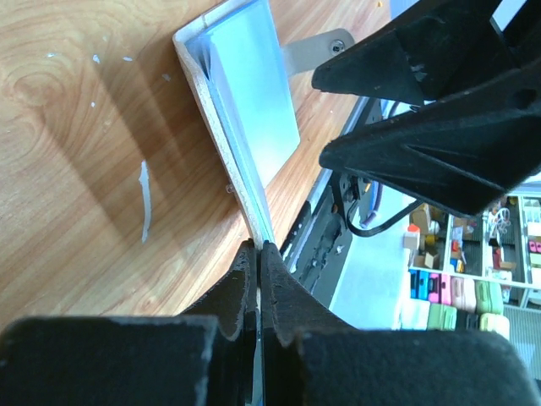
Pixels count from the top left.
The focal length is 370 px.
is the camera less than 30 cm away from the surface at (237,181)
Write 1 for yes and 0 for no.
1

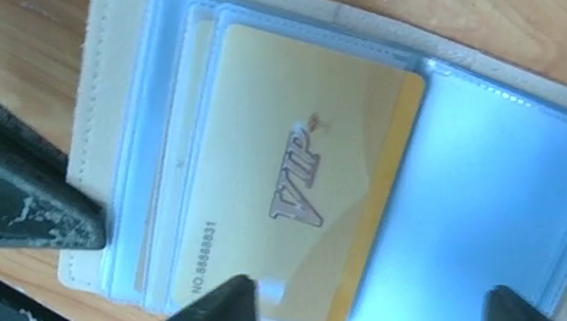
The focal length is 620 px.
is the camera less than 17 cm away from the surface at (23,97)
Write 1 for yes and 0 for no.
0

